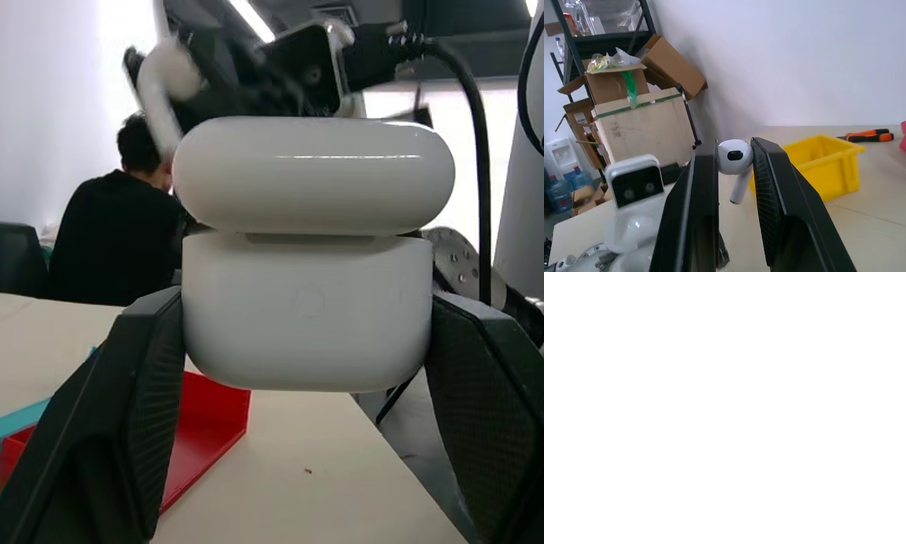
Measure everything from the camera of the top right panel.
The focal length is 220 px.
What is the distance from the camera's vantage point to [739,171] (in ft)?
0.322

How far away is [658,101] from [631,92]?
119 mm

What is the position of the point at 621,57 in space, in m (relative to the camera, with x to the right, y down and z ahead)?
(-0.420, -0.332, 0.938)

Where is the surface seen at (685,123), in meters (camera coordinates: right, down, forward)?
(-0.175, -0.060, 1.082)

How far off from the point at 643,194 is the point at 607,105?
81.5 centimetres

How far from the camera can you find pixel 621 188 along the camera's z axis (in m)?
0.197

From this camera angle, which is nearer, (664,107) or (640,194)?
(640,194)

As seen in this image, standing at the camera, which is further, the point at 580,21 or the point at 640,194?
the point at 580,21

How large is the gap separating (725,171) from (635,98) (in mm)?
937

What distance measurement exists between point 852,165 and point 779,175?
1.191 ft

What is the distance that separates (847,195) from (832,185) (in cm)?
2.9

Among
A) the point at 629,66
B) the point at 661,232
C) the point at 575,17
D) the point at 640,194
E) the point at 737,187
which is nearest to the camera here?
the point at 661,232

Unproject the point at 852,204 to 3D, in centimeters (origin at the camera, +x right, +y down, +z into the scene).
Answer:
(20.6, 10.7, 34.8)

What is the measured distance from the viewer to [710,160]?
2.99 inches

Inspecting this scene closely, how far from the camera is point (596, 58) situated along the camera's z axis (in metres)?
0.950

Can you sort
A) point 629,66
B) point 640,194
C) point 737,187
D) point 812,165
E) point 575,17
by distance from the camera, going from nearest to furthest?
point 737,187, point 640,194, point 812,165, point 629,66, point 575,17

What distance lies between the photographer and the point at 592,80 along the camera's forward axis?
89.9cm

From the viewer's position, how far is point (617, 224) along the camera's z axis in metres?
0.181

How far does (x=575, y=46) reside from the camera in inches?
41.67

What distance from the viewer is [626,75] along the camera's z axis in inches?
36.45

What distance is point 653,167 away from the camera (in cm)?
20.8

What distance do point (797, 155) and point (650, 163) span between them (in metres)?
0.354

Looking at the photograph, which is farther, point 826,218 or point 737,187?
point 737,187
